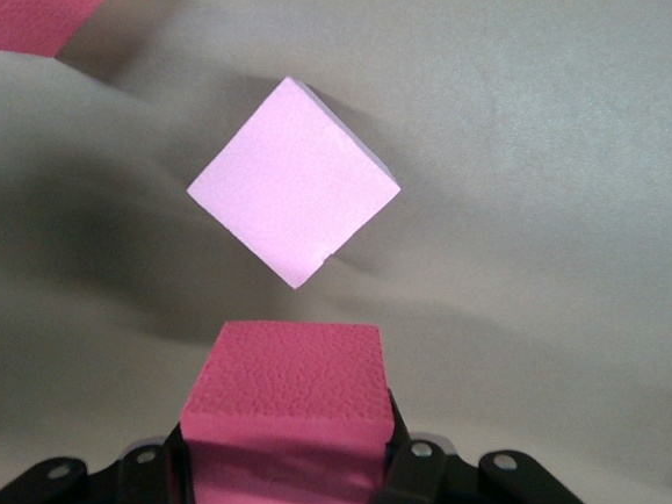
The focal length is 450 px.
| grip width for the pink block near (294,184) | 58 mm |
| greater camera distance (the red block near (287,397), the pink block near (294,184)) | The pink block |
